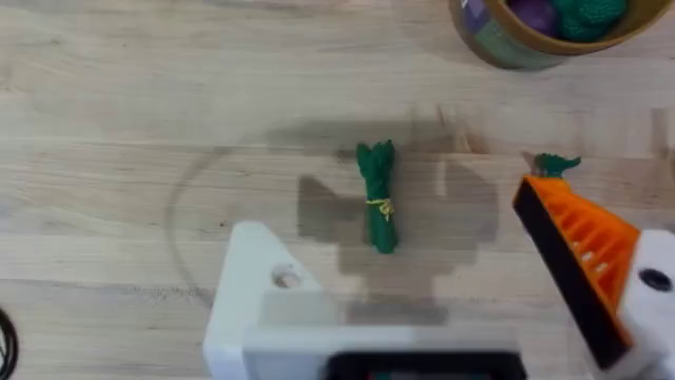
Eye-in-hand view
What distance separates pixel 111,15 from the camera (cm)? 38.0 cm.
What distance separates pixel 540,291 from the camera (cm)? 35.8 cm.
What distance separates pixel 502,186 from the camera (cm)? 36.3 cm.
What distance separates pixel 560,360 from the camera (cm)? 35.6 cm.
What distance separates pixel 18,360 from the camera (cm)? 36.7 cm.
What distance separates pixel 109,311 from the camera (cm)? 36.7 cm.
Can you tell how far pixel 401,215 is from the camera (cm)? 36.5 cm.
